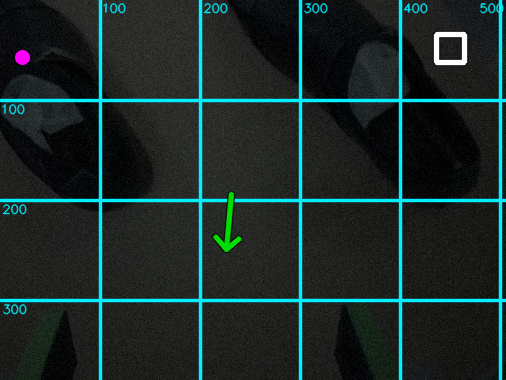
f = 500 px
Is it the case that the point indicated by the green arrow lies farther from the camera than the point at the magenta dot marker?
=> Yes
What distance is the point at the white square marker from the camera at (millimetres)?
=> 396 mm
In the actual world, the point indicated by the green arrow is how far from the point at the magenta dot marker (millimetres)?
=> 230 mm
